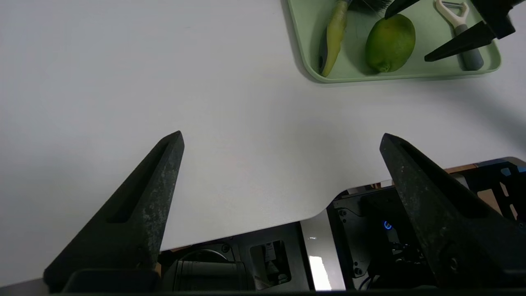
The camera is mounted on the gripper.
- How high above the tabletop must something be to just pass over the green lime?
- Its top is 0.065 m up.
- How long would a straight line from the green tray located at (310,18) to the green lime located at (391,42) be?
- Around 0.121 m, point to point.
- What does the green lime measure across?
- 0.060 m
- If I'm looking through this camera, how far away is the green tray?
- Around 0.388 m.
